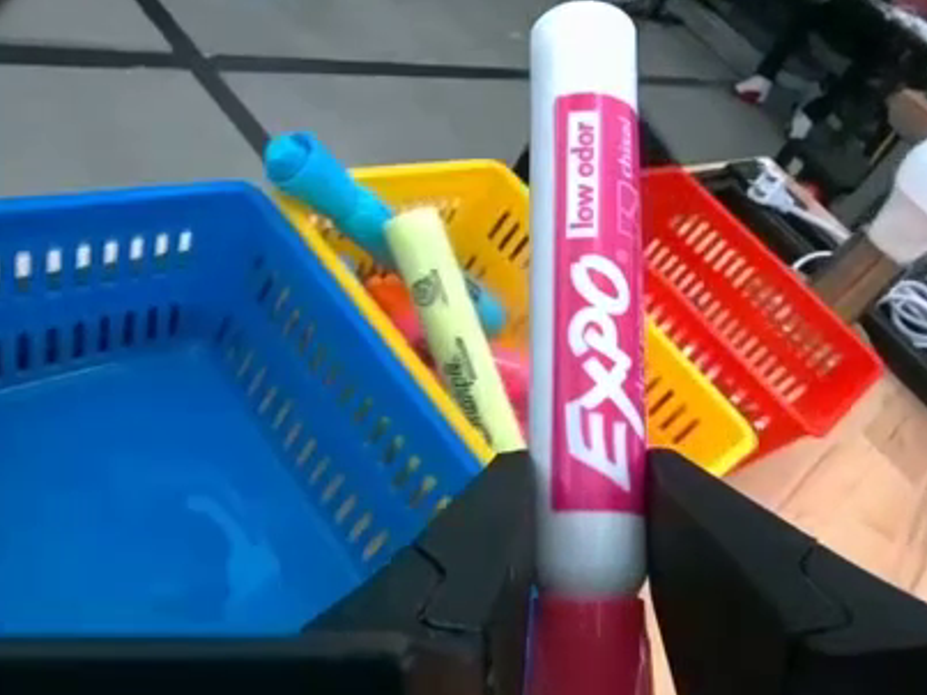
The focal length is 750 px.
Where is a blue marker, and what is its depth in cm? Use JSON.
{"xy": [307, 176], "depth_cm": 21.6}
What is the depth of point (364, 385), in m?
0.203
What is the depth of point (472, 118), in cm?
238.5
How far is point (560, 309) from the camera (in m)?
0.104
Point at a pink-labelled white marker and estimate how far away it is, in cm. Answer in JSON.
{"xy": [590, 431], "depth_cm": 9.9}
